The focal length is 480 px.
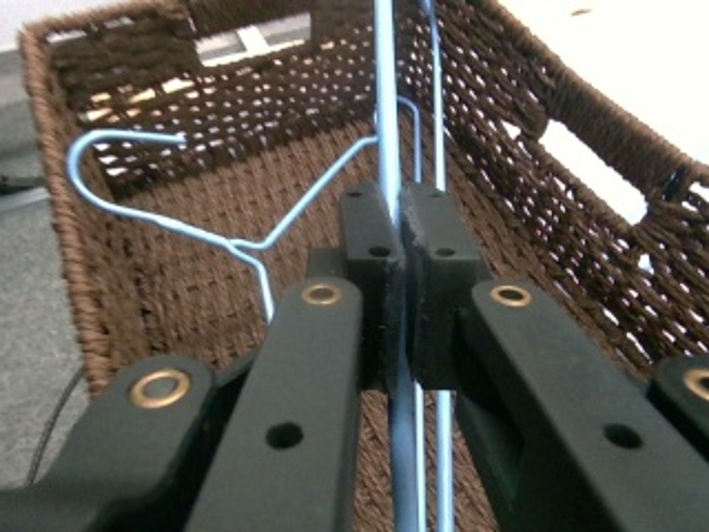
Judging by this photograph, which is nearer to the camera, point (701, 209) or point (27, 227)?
point (701, 209)

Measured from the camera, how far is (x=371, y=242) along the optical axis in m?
0.092

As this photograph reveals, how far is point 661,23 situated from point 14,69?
1660mm

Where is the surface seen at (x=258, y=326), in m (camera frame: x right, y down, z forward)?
(-0.056, 0.035, 0.278)

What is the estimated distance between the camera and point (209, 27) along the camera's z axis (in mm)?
288

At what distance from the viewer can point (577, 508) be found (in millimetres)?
50

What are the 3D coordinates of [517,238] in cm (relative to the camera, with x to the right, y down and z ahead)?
(11.1, -1.9, 32.6)

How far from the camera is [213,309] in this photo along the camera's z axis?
282 mm

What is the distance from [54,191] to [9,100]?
4.998 feet

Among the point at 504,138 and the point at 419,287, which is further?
the point at 504,138

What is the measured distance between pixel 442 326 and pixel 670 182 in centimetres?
20.0

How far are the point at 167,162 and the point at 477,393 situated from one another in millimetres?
315

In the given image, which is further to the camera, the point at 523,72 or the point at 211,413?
the point at 523,72

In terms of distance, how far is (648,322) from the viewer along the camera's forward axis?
261 millimetres

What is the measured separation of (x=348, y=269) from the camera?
8.6 cm

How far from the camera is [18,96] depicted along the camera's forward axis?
53.97 inches

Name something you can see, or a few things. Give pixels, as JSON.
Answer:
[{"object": "wire", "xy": [388, 134]}]

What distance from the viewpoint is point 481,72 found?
0.315m
